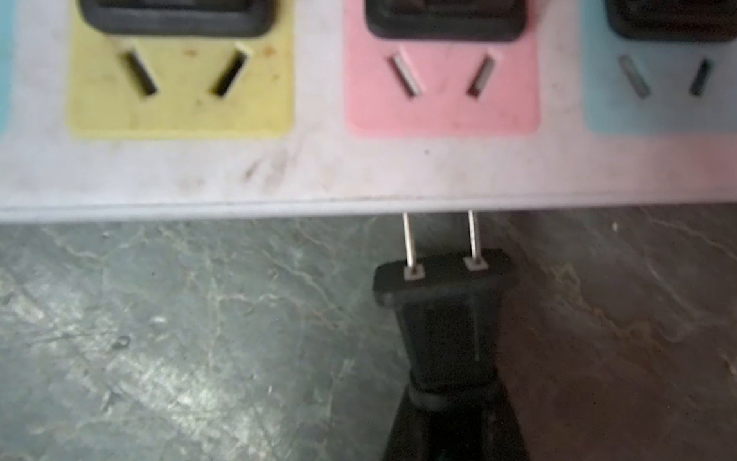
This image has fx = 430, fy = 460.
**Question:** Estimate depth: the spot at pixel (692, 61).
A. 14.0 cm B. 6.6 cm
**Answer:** B.

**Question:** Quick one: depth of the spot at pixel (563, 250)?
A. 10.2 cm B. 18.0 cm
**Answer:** A.

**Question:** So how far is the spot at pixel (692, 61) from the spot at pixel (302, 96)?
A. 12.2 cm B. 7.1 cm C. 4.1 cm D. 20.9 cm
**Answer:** B.

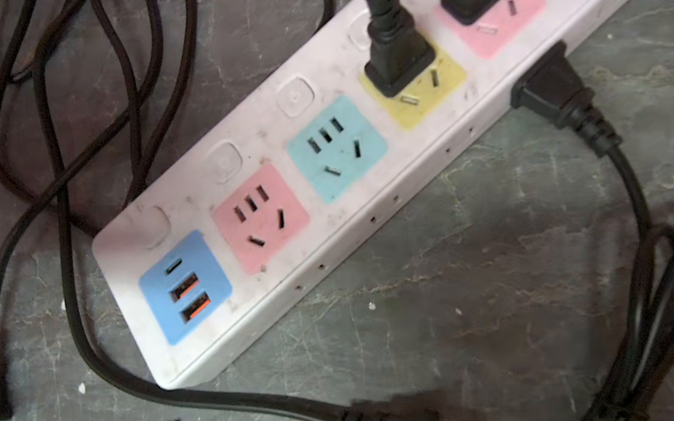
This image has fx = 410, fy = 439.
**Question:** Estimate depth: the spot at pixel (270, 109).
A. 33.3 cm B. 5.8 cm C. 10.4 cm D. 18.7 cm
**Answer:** D.

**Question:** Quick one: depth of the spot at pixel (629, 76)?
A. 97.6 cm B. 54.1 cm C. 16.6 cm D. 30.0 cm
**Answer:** C.

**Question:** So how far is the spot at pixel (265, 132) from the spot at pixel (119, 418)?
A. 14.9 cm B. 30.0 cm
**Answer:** A.

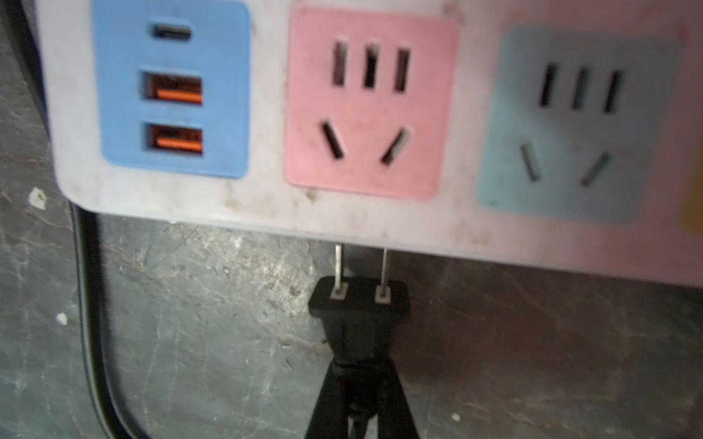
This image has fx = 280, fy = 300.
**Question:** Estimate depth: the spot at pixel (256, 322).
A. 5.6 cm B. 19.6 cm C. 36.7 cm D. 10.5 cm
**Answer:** D.

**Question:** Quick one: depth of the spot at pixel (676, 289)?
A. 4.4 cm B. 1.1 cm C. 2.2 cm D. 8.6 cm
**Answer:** D.

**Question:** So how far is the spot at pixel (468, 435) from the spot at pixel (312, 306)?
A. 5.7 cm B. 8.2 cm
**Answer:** B.

